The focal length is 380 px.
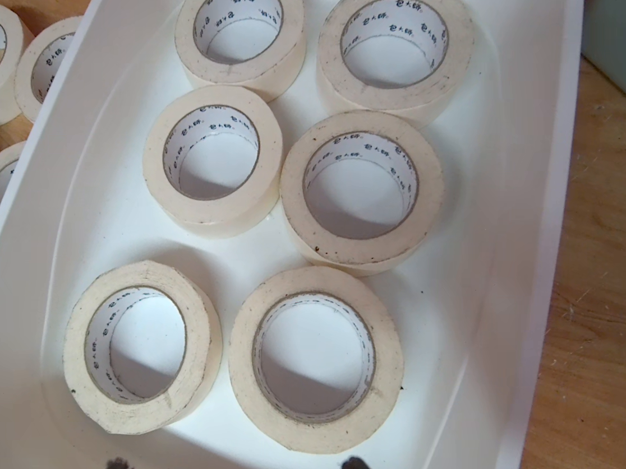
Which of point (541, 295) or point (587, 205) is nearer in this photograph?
point (541, 295)

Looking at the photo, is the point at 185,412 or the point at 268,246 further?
the point at 268,246

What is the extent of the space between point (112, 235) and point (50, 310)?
0.08m

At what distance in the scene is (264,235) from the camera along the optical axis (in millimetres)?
321

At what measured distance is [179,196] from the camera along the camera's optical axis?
0.958 ft

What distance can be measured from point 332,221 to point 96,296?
19.8 cm

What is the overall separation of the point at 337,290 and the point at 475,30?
24.0 centimetres

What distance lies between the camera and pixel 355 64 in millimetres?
373

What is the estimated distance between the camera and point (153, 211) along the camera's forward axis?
12.82 inches

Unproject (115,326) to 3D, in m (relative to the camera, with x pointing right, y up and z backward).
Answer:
(-0.168, -0.072, -0.289)

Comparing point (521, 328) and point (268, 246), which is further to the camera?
point (268, 246)

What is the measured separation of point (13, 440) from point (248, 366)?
0.17 metres

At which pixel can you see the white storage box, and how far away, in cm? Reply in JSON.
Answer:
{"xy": [535, 229], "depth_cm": 23.0}

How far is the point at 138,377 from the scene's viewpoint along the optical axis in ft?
0.91

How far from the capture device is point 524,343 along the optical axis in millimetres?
208

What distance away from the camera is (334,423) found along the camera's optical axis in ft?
0.79

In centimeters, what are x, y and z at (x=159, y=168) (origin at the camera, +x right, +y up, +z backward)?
(-12.9, 5.1, -29.9)

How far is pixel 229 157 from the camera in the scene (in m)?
0.34
